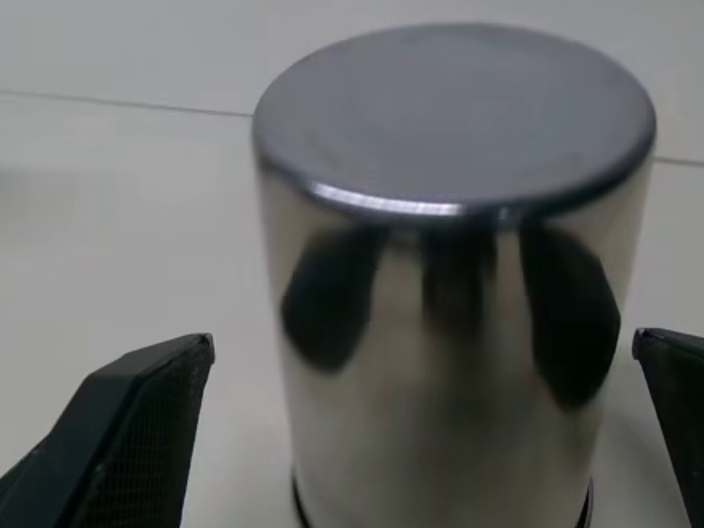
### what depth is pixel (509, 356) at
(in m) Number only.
0.076

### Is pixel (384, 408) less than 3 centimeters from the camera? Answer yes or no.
no

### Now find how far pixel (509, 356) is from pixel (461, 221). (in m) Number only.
0.021

